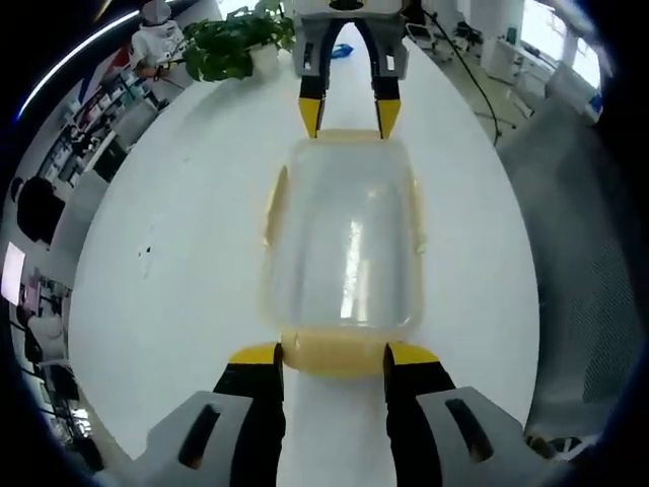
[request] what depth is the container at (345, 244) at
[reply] Maybe 21.9 cm.
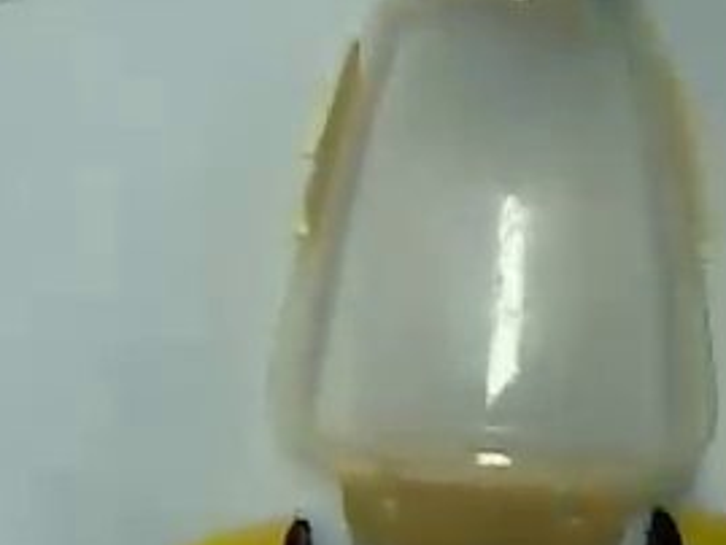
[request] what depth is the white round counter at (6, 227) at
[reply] Maybe 20.7 cm.
